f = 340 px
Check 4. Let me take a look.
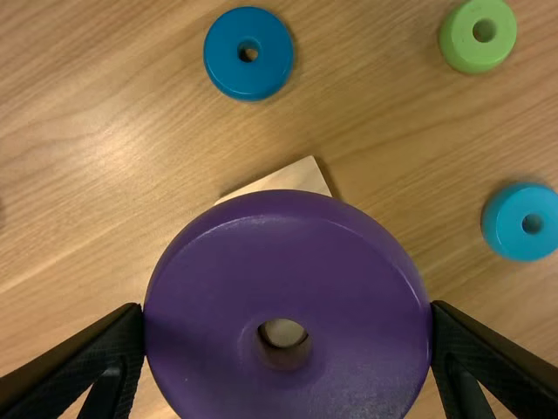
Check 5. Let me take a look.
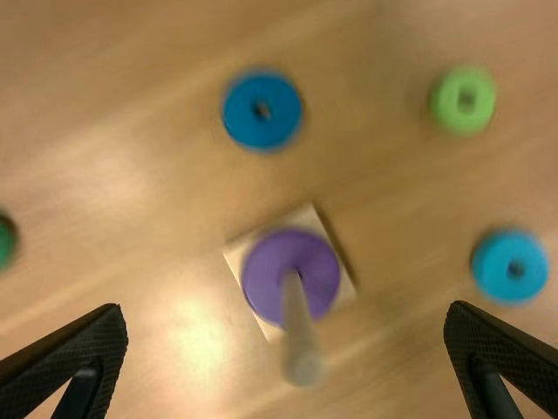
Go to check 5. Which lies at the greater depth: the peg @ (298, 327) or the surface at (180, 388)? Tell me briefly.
the surface at (180, 388)

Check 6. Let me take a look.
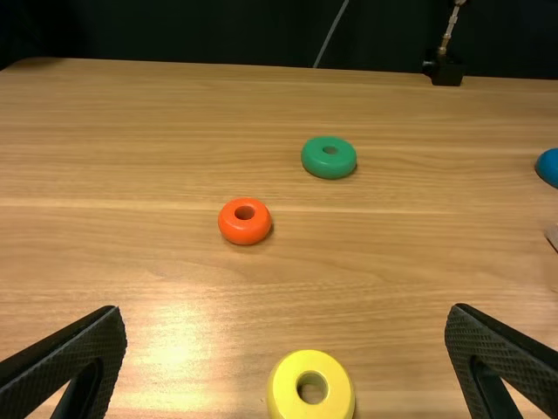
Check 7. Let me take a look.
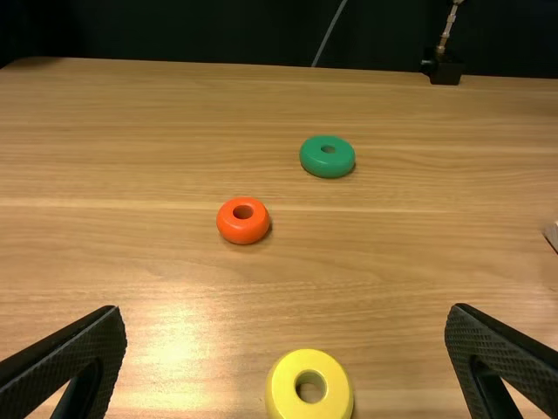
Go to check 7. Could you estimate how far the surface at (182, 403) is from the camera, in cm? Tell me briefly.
That's 18.9 centimeters.

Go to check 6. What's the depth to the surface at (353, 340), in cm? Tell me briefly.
22.1 centimeters, roughly.

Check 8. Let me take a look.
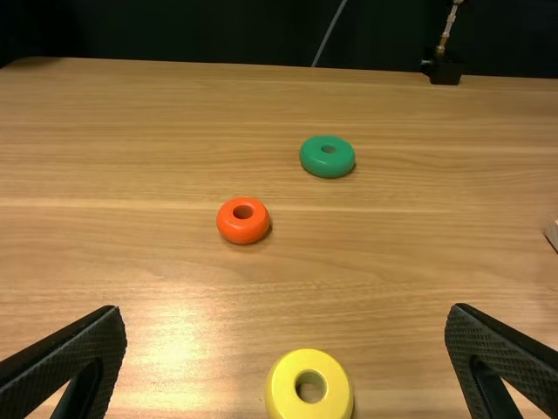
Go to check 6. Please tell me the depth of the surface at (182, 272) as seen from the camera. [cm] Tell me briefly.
It's roughly 25.5 centimeters from the lens.

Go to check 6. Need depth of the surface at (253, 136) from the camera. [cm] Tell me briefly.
The surface at (253, 136) sits about 40.2 centimeters away.

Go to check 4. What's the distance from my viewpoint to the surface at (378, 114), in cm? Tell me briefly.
The surface at (378, 114) sits about 27.2 centimeters away.

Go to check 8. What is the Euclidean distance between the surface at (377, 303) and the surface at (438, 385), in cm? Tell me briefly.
I get 6.1 centimeters.

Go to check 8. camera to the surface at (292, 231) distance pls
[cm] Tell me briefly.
29.1 centimeters from the camera.

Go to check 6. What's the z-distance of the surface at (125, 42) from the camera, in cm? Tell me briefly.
Around 56.0 centimeters.

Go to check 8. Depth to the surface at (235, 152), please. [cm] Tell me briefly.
It's about 37.6 centimeters away.

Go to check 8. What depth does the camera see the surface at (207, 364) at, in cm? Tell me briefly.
About 20.5 centimeters from the camera.

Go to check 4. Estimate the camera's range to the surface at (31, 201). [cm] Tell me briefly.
The camera is 27.8 centimeters from the surface at (31, 201).

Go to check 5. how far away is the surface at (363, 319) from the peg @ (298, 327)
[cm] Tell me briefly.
Roughly 18.2 centimeters in a straight line.

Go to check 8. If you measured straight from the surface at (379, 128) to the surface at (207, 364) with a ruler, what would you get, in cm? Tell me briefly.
Just about 34.2 centimeters.

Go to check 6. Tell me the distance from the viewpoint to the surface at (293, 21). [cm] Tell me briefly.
Its depth is about 54.8 centimeters.

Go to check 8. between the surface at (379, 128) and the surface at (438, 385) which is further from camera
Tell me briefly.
The more distant is the surface at (379, 128).

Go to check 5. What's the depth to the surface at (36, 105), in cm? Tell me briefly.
The surface at (36, 105) sits about 29.5 centimeters away.

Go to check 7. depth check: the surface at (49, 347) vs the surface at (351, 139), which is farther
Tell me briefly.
The surface at (351, 139) is the farther one.

